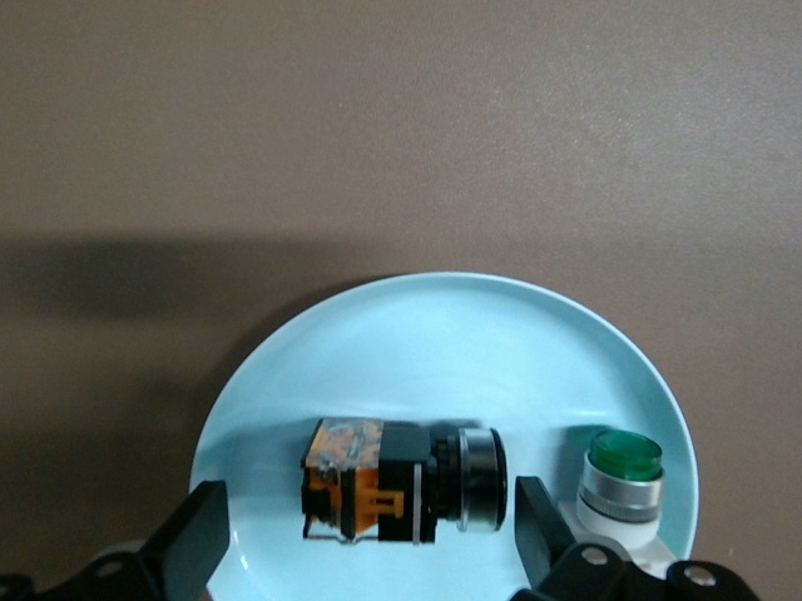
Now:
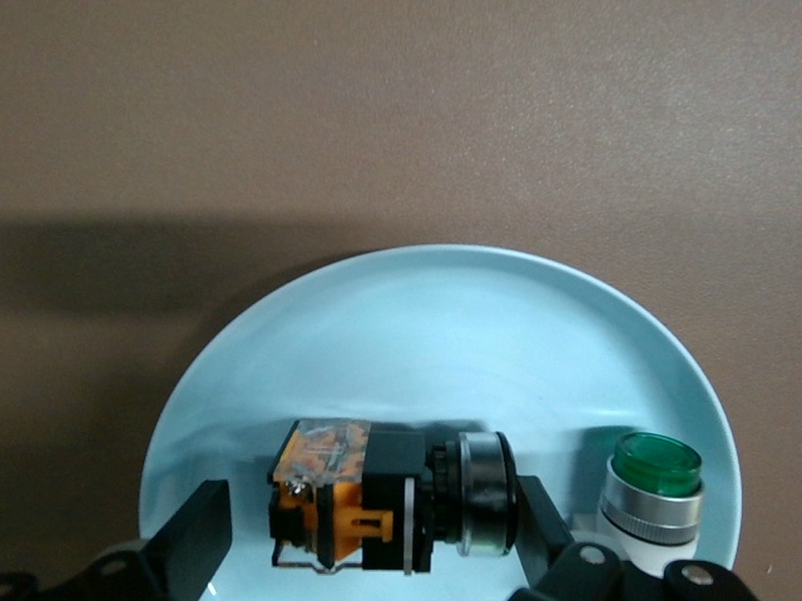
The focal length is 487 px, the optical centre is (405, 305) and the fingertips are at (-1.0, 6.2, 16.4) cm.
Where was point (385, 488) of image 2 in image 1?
[397, 472]
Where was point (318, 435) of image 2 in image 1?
[340, 430]
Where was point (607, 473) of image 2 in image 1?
[584, 465]
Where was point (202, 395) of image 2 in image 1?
[242, 397]
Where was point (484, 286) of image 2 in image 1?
[480, 305]
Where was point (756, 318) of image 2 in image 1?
[711, 332]
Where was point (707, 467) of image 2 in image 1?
[667, 458]
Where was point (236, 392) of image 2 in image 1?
[270, 395]
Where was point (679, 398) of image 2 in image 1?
[645, 401]
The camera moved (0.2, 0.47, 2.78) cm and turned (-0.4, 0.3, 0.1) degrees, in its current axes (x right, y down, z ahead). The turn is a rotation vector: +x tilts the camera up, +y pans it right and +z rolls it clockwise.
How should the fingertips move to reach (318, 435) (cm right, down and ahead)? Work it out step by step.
Match in image 1: (340, 430)
Lens distortion: small
Without the rotation = (340, 430) rotated by (0.4, -0.3, -0.1) degrees = (338, 427)
Shift in x = 338 - 318 = 20 px
Pixels from centre = 338 - 405 = -67 px
Depth = (focal length · move right - pixels from centre · move ahead) / shift = (487 · 0.2 - (-67) · 2.78) / 20 = (97.4 - (-186.26)) / 20 = 283.66 / 20 = 14.2 cm
Right of the camera = (x - centre x) · depth / focal length = (318 - 405) · 14.2 / 487 = -2.5 cm
Down from the camera = (y - centre y) · depth / focal length = (435 - 305) · 14.2 / 487 = 3.8 cm
Offset = (right, down, depth) - fingertips = (-2.5, 3.8, 14.2) - (-1.0, 6.2, 16.4) = (-1.5, -2.4, -2.2) cm
Between the fingers? no
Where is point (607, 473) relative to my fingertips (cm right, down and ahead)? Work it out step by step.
Match in image 1: (584, 465)
Lens distortion: small
Without the rotation = (584, 465) rotated by (0.4, -0.3, -0.1) degrees = (581, 461)
Shift in x = 581 - 607 = -26 px
Pixels from centre = 581 - 405 = 176 px
Depth = (focal length · move right - pixels from centre · move ahead) / shift = (487 · 0.2 - 176 · 2.78) / (-26) = (97.4 - 489.28) / (-26) = -391.88 / (-26) = 15.1 cm
Right of the camera = (x - centre x) · depth / focal length = (607 - 405) · 15.1 / 487 = 6.3 cm
Down from the camera = (y - centre y) · depth / focal length = (473 - 305) · 15.1 / 487 = 5.2 cm
Offset = (right, down, depth) - fingertips = (6.3, 5.2, 15.1) - (-1.0, 6.2, 16.4) = (7.3, -1.0, -1.3) cm
Between the fingers? no
